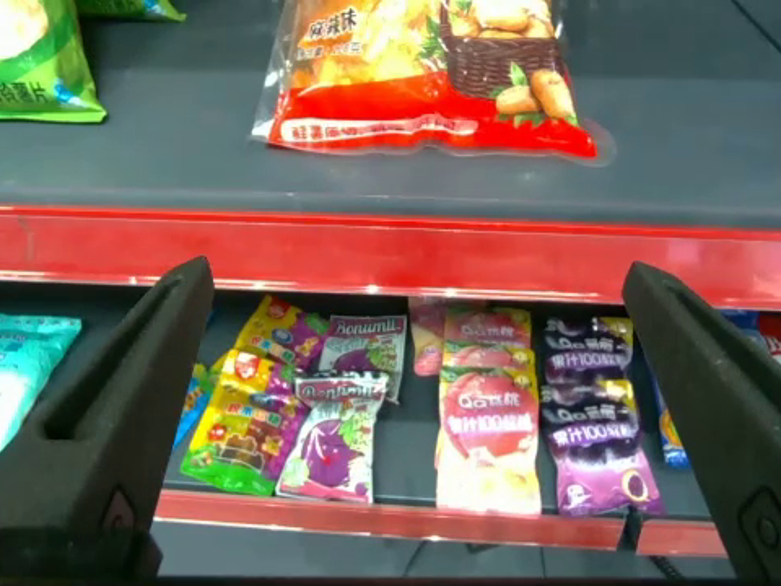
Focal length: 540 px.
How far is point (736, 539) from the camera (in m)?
0.09
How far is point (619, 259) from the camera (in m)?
0.26
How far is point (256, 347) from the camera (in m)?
0.68
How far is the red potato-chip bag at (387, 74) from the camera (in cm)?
29.4
